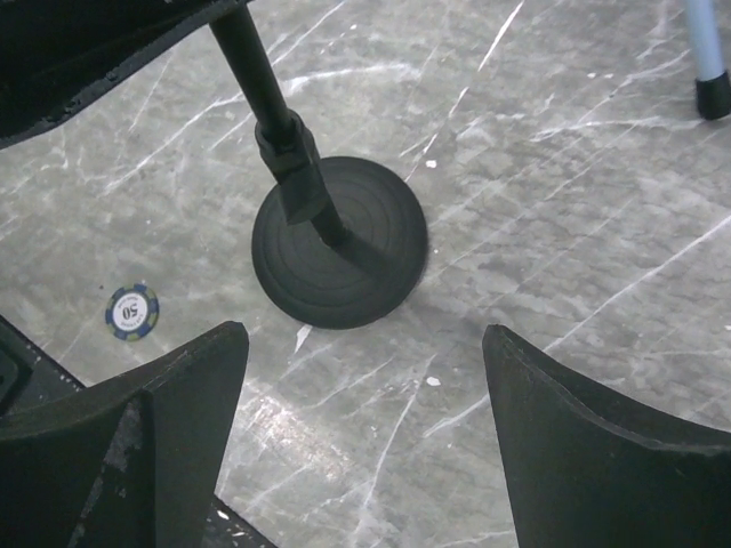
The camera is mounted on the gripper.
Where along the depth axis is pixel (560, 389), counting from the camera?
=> Approx. 9.1 cm.
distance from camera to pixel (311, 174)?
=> Approx. 19.1 cm.
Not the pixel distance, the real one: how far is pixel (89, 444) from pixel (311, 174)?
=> Approx. 13.5 cm.
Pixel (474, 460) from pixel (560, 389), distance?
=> Approx. 21.6 cm.
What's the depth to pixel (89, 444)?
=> Approx. 7.3 cm.
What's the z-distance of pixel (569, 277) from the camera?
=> Approx. 29.8 cm.
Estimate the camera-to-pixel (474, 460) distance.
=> Approx. 28.6 cm.
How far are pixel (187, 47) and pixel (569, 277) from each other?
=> Approx. 33.7 cm.
